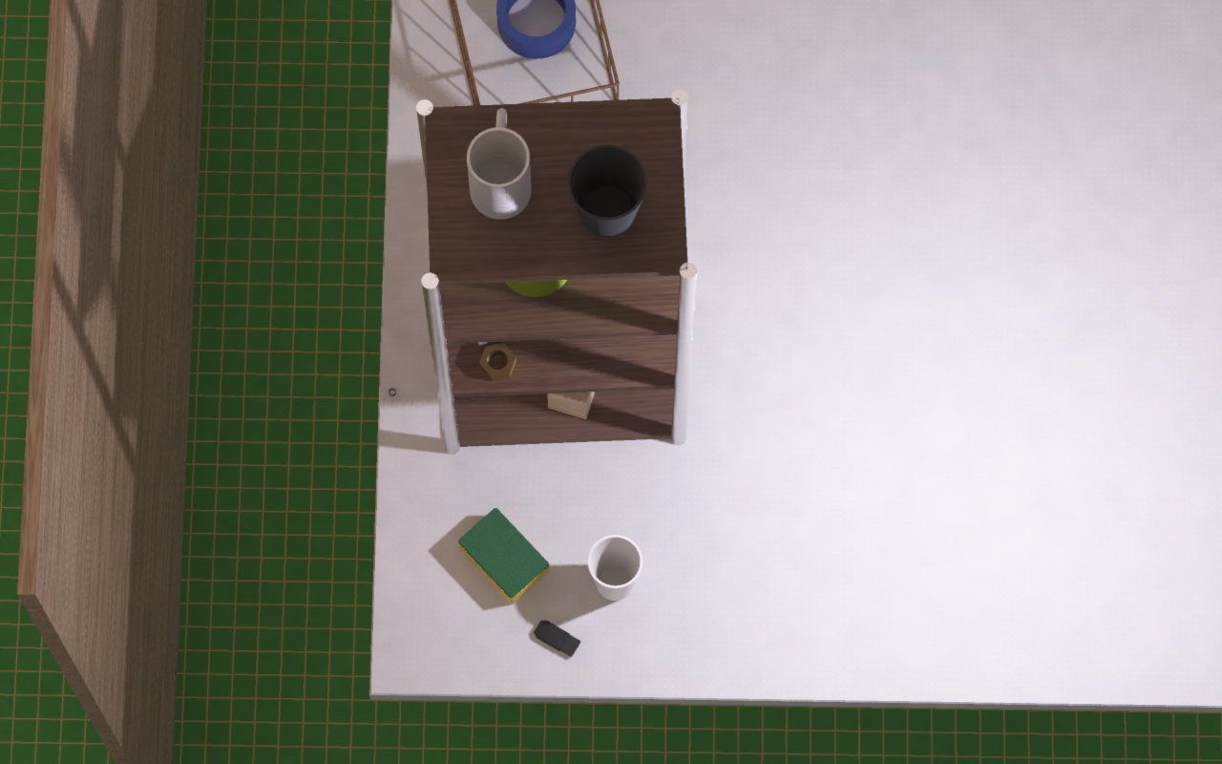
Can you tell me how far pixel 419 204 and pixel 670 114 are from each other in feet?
2.511

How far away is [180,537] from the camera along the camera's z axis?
20.402 ft

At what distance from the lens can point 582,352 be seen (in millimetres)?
5100

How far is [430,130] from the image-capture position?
4702 mm

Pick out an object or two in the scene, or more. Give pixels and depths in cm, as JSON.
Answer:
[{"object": "cup", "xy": [607, 188], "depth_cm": 467.9}]

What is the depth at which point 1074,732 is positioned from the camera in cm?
616.7

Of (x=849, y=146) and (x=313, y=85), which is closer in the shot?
(x=849, y=146)

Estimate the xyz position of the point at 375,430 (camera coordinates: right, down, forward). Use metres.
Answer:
(-0.347, 0.071, 6.292)

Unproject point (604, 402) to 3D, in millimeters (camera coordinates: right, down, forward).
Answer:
(-8, 26, 5316)

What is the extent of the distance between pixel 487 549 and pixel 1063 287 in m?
0.802

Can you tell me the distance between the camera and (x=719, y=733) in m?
6.166

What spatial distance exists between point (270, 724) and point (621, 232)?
67.68 inches

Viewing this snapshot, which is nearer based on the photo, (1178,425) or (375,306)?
(1178,425)

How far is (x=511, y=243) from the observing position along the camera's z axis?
4.666 metres

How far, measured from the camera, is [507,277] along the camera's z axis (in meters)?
4.655

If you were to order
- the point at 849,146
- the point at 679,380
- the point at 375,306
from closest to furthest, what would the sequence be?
the point at 679,380
the point at 849,146
the point at 375,306

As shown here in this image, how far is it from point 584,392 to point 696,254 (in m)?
0.265

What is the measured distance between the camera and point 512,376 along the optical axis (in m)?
5.091
